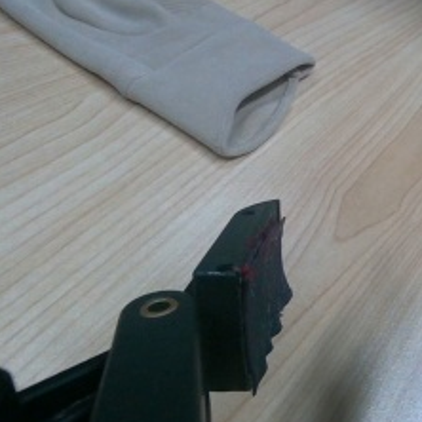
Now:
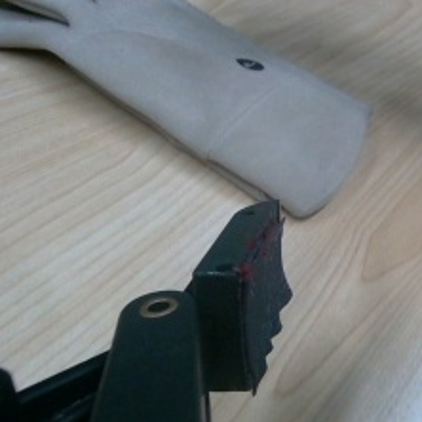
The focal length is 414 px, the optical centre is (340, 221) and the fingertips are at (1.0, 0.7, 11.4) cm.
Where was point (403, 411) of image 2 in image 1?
[380, 374]
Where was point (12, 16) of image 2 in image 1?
out of view
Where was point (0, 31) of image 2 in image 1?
out of view
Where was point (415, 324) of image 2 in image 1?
[392, 285]
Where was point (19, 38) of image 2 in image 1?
out of view
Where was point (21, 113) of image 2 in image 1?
out of view
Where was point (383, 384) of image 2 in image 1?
[357, 349]
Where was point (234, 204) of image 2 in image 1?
[195, 160]
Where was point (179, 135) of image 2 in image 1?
[125, 90]
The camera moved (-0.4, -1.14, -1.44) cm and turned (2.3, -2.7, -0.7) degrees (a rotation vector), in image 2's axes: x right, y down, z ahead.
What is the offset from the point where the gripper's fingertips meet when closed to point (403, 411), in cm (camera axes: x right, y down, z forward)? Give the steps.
Same point in image 1: (380, 374)
Lens distortion: small
Without the rotation = (380, 374) rotated by (-2.3, 2.7, 0.7) degrees = (399, 395)
Parallax in y = 395 - 411 = -16 px
Pixels from centre = 395 - 221 = 174 px
Depth = (focal length * move down - pixels from centre * move ahead) / parallax = (414 * (-1.14) - 174 * (-1.44)) / (-16) = (-471.96 - (-250.56)) / (-16) = -221.4 / (-16) = 13.8 cm
Right of the camera = (x - centre x) * depth / focal length = (403 - 340) * 13.8 / 414 = 2.1 cm
Down from the camera = (y - centre y) * depth / focal length = (411 - 221) * 13.8 / 414 = 6.3 cm
From the fingertips = (right, down, depth) - fingertips = (2.1, 6.3, 13.8) - (1.0, 0.7, 11.4) = (1.1, 5.6, 2.4) cm
Is that point where the fingertips would close? no
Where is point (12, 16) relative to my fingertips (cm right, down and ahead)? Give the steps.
Same point in image 1: out of view, so can't triangulate
Depth by eye ≈ 23.7 cm
Right of the camera ≈ -19.0 cm
Down from the camera ≈ -11.9 cm
From the fingertips = (right, down, depth) - fingertips = (-19.0, -11.9, 23.7) - (1.0, 0.7, 11.4) = (-20.0, -12.6, 12.3) cm
Is that point where the fingertips would close? no
